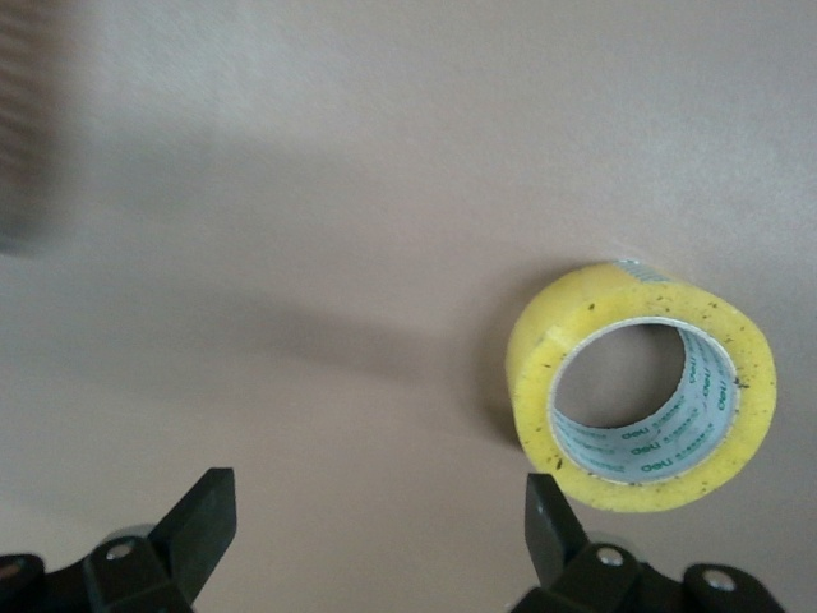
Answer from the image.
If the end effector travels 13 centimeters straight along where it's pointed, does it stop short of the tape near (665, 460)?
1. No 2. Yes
1

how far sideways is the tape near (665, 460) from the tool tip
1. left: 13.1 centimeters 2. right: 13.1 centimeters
2

